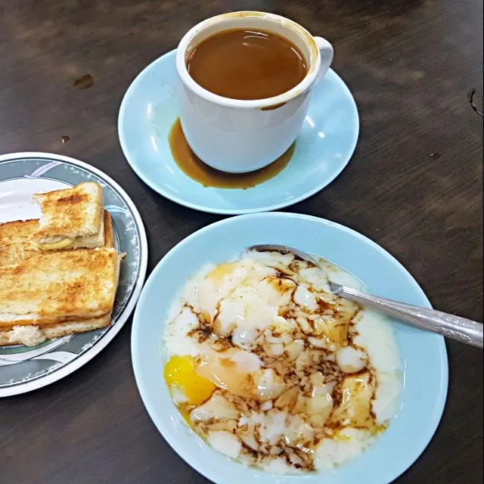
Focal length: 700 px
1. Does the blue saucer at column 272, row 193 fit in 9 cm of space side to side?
nope
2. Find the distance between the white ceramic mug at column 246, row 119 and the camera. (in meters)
Maybe 0.401 m.
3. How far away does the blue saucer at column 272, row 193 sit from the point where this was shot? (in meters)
Around 0.443 m.
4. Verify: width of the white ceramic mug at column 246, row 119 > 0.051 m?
yep
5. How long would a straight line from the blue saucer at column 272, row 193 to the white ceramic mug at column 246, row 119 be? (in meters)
They're about 0.062 m apart.
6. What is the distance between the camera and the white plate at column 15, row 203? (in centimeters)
47.0 cm, roughly.
